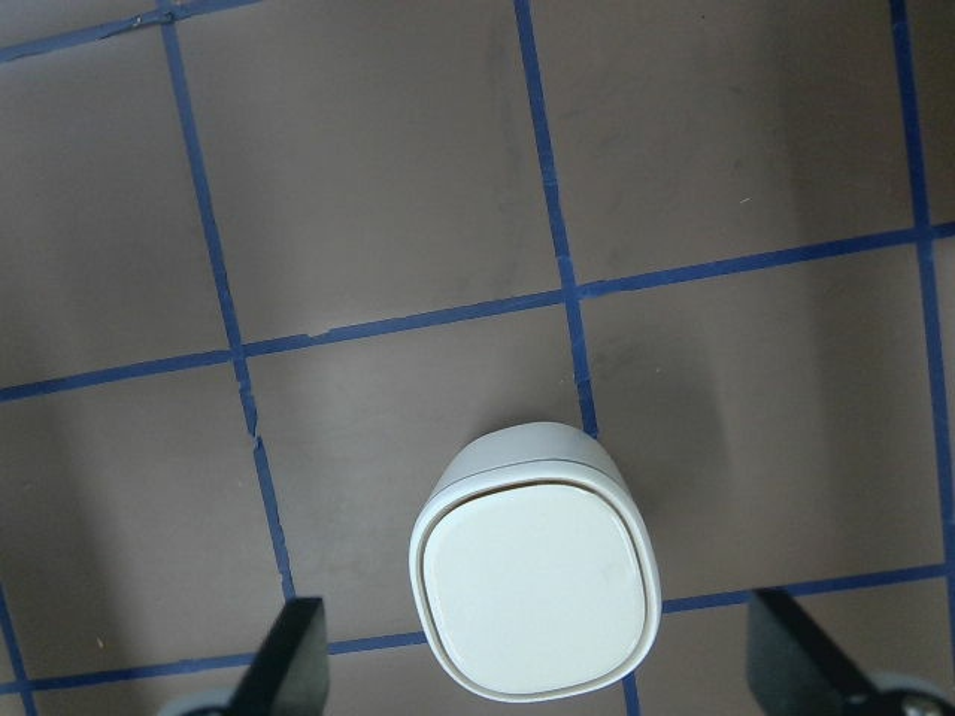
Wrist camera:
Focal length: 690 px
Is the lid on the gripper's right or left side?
right
